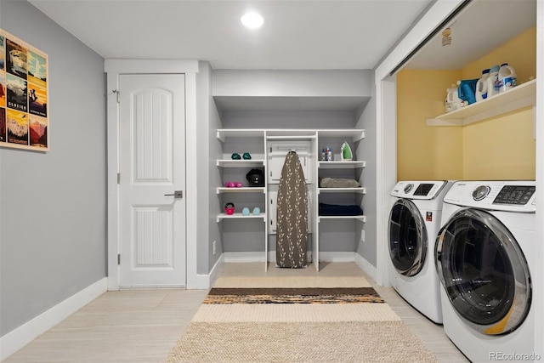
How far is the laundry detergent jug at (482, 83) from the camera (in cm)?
249.2
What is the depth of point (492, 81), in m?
2.344
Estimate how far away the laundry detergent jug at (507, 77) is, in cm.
224.8
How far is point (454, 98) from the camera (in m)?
2.918
